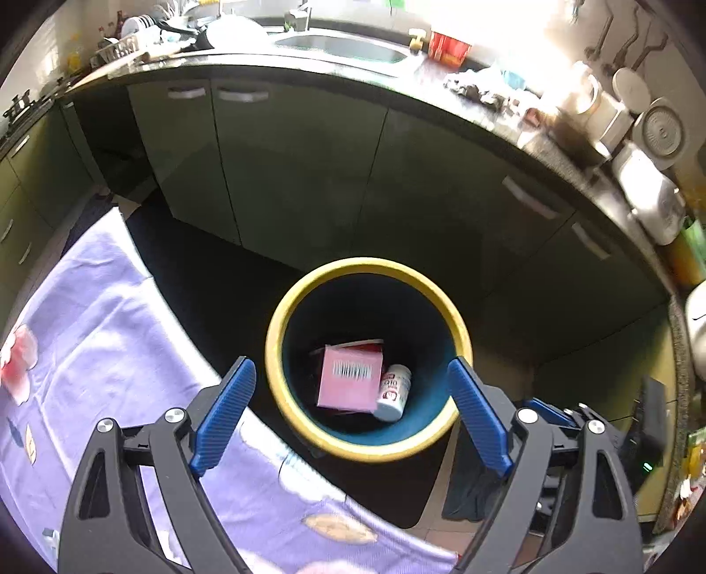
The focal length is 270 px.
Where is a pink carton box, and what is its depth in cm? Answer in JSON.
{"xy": [351, 373], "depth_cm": 34.3}
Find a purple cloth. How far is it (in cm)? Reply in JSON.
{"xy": [153, 373], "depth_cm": 18.5}
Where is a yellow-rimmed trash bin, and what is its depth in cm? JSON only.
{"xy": [356, 297], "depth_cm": 36.4}
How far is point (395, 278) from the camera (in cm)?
34.0
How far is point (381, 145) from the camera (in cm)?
45.5
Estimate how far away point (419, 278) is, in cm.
33.1
